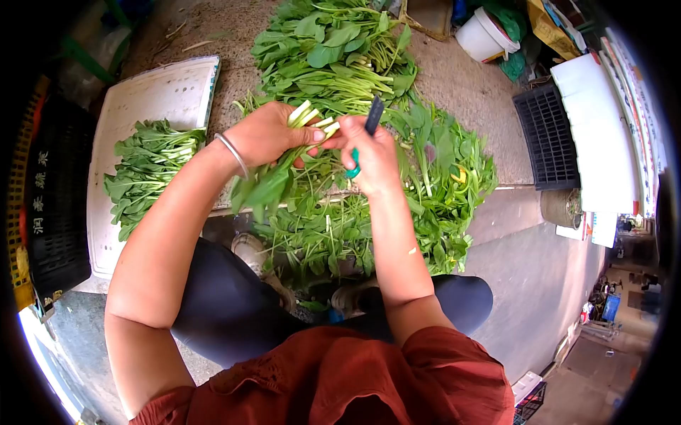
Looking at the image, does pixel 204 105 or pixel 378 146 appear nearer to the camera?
pixel 378 146

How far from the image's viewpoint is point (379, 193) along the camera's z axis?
0.279m

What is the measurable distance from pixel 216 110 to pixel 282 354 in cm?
51.7

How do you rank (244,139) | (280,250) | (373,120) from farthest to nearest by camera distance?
(280,250) → (373,120) → (244,139)

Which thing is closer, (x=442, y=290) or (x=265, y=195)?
(x=265, y=195)

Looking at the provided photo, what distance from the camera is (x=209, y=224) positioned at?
1.761 ft

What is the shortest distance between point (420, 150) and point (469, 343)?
46.0cm

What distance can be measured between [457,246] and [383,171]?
0.522 m

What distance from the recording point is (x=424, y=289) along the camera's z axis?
12.32 inches

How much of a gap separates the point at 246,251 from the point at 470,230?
0.809 meters

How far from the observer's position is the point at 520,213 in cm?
83.6

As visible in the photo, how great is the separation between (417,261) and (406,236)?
4.6 cm

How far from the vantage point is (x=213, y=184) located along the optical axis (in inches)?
6.81

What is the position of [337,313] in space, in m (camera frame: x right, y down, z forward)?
(-0.015, 0.316, 0.711)

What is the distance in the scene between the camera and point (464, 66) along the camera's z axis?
58.2cm

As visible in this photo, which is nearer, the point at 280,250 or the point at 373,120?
the point at 373,120

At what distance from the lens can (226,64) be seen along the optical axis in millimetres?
396

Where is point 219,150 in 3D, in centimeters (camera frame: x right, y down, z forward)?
(-10.8, -6.3, 16.3)

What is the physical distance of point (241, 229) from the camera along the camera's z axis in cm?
57.3

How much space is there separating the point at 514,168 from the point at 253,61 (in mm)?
980

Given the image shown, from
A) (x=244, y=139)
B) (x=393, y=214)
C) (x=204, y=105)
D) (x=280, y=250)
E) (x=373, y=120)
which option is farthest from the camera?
(x=280, y=250)

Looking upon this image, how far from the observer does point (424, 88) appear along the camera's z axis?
21.20 inches

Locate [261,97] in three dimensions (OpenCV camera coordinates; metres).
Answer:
(-0.189, -0.296, 0.428)
